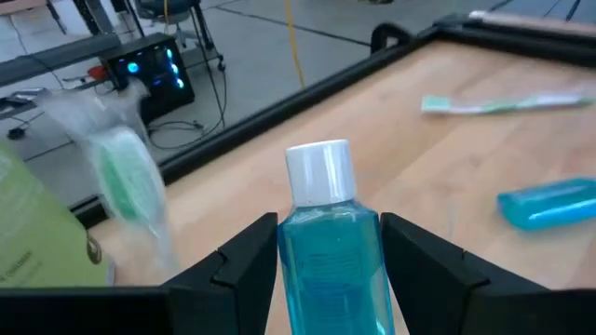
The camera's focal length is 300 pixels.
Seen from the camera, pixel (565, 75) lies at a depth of 15.1 in.
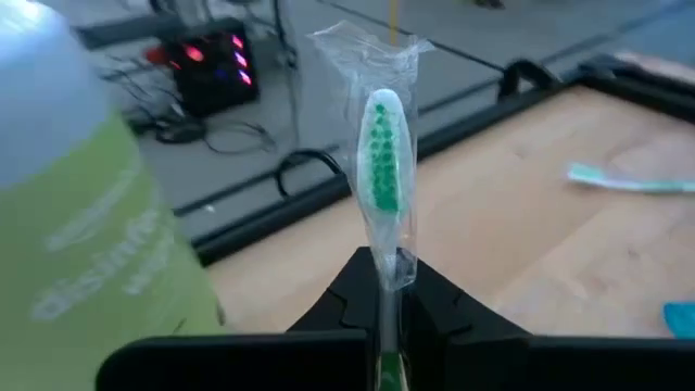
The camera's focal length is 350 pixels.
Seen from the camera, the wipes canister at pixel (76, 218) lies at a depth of 4.6 in.
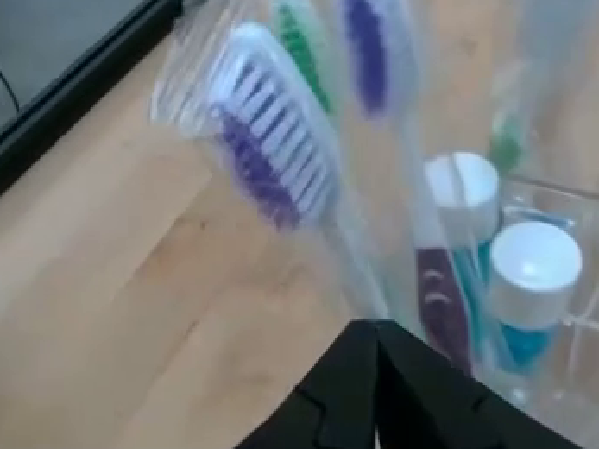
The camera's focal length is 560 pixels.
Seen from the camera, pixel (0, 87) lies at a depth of 76.2 in.
